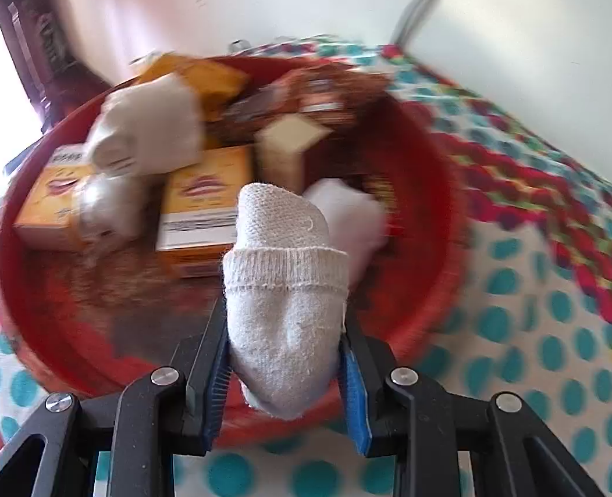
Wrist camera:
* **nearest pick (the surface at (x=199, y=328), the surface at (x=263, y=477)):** The surface at (x=263, y=477)
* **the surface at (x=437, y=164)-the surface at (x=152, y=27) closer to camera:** The surface at (x=437, y=164)
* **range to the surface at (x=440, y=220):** 8.8 in
